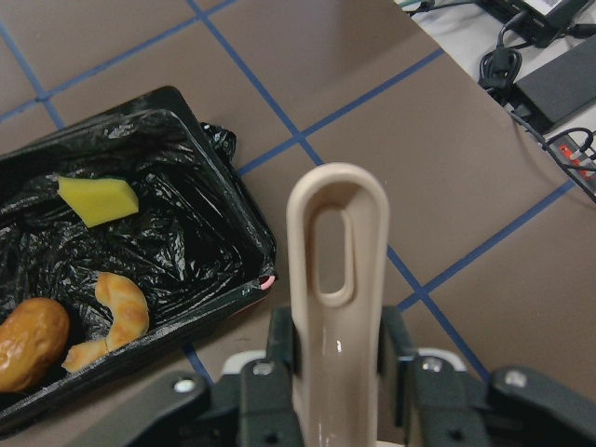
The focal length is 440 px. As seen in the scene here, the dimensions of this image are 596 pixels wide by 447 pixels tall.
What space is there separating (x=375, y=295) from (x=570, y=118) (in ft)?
1.963

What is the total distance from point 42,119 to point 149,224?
0.730 feet

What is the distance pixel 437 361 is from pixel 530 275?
1.422ft

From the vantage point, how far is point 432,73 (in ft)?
1.875

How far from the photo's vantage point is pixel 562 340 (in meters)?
0.463

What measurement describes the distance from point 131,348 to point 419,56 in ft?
1.616

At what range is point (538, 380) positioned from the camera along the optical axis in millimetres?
102

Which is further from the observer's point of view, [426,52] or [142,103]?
[426,52]

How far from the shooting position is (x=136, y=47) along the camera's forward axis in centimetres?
58.4

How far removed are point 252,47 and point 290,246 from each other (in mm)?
512

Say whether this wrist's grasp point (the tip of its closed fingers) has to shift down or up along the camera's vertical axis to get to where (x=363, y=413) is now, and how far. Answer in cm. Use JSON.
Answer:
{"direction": "down", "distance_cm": 3.1}

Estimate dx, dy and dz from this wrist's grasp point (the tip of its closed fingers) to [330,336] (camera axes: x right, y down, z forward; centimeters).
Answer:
(-0.2, 0.3, 0.1)

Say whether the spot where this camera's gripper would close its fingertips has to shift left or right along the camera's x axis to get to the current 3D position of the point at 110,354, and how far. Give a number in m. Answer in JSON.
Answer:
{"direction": "left", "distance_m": 0.166}

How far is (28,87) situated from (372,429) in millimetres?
613

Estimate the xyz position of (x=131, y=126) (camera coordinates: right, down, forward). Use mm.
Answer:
(-171, -95, 429)

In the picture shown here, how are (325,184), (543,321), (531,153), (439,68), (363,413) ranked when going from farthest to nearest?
(439,68) → (531,153) → (543,321) → (363,413) → (325,184)

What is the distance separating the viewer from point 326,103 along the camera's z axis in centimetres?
55.6

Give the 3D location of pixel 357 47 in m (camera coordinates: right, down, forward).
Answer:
(0.070, -0.236, 0.585)

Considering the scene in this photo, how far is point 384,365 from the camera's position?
0.143m

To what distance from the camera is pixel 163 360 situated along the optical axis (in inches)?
17.88

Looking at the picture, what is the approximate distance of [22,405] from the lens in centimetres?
35.3

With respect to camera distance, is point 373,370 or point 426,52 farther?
point 426,52

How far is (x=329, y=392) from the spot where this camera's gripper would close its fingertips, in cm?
2.6

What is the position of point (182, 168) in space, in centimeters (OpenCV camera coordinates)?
(-13.3, -5.9, 47.1)

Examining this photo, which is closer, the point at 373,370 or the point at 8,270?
the point at 373,370

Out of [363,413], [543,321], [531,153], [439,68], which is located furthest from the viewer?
[439,68]

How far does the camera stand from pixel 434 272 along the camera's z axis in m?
0.486
